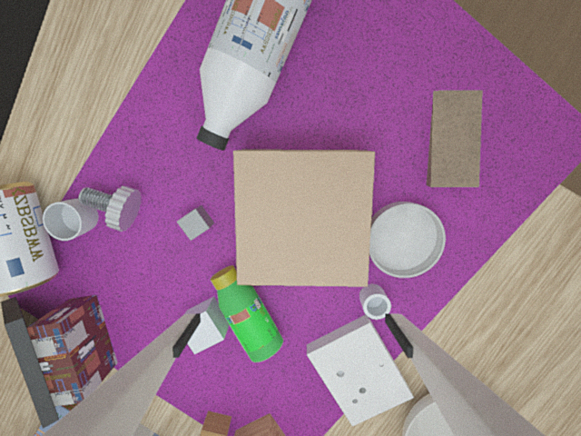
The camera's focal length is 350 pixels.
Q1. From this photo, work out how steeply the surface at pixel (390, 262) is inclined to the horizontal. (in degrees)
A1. 1 deg

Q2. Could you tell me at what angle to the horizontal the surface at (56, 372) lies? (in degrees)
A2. 0 deg

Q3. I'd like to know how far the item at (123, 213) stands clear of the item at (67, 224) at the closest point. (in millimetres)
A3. 4 mm

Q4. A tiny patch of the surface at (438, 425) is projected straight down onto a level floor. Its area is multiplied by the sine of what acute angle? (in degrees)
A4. 90 deg

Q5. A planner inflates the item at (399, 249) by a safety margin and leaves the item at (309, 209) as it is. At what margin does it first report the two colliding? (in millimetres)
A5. 6 mm

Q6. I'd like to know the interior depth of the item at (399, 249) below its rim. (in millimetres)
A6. 17 mm

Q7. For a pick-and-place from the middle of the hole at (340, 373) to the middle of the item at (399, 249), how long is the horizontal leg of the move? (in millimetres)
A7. 178 mm

